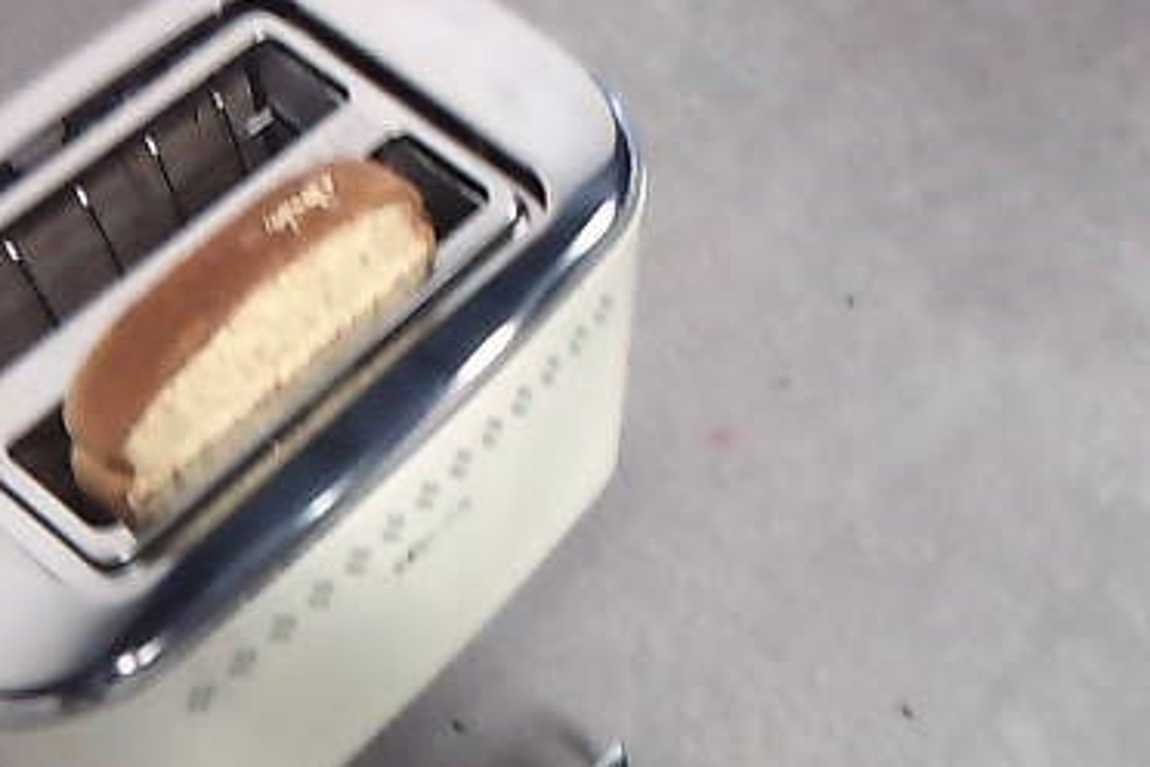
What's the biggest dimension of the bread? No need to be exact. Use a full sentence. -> Tip to tip, the bread measures about 11 cm.
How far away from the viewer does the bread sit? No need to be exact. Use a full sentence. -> In this image, the depth of the bread is roughly 33 cm.
